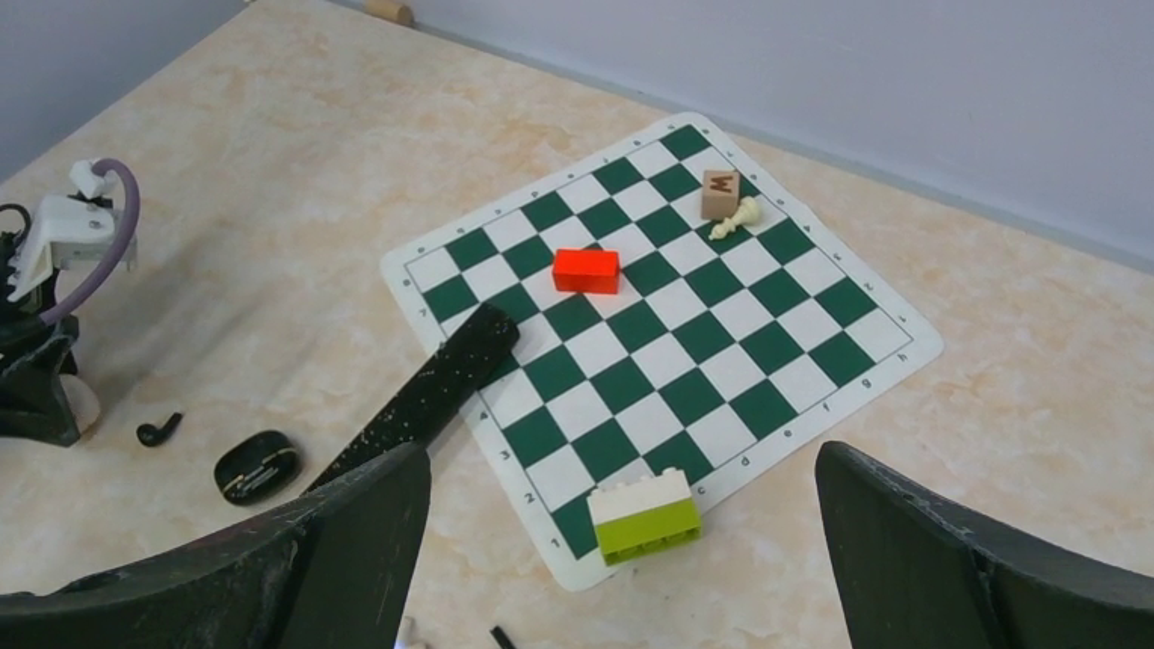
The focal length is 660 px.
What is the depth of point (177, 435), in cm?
48.6
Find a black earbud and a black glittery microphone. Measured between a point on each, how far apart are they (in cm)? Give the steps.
Black earbud: pixel (153, 436), depth ≈ 47.3 cm
Black glittery microphone: pixel (446, 381), depth ≈ 45.9 cm
Offset in the image plane ≈ 22.4 cm
Depth offset = 47.3 - 45.9 = 1.4 cm
Straight-line distance = √(offset in the image plane² + depth offset²) = √(22.4² + 1.4²) = 22.4 cm
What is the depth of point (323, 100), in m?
0.68
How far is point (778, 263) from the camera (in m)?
0.54
